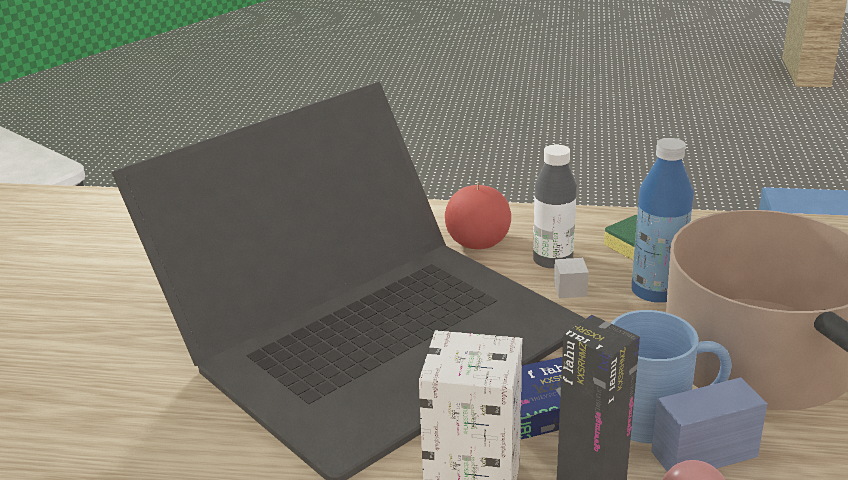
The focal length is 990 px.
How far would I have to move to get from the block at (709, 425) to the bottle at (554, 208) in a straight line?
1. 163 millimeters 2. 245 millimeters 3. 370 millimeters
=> 3.
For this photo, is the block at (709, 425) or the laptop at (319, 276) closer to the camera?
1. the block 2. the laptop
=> 1.
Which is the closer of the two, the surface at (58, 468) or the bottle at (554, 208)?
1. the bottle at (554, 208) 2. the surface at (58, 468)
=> 2.
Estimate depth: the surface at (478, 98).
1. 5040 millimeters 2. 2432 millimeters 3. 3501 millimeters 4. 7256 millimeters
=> 3.
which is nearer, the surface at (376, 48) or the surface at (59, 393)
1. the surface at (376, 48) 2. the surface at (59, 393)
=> 2.
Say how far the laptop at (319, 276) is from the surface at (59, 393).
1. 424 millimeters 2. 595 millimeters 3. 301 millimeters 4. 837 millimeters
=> 3.
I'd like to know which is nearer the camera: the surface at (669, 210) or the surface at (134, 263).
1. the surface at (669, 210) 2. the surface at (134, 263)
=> 1.
